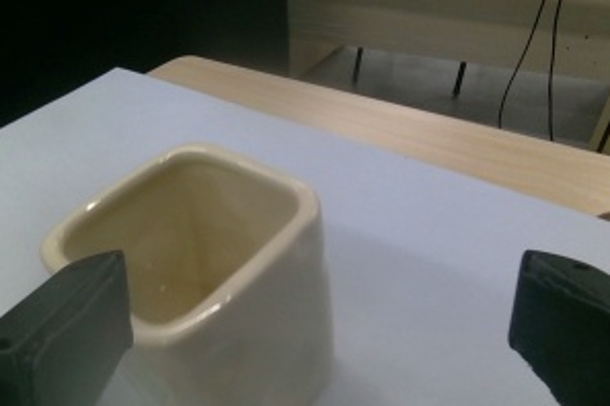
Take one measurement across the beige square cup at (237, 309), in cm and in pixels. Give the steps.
Physical span ≈ 12.3 cm
Edges: (137, 169), (305, 405)
Span in the image = √((305 − 137)² + (405 − 169)²) = 290 px
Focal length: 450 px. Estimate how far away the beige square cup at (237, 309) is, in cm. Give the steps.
Depth = focal length × physical span / span in the image = 450 × 12.3 / 290 = 19.1 cm
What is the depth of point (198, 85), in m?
0.531
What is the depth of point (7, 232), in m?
0.340
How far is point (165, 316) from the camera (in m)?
0.224
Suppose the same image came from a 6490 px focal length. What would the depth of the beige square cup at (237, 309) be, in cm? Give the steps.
Depth = focal length × physical span / span in the image = 6490 × 12.3 / 290 = 275.3 cm
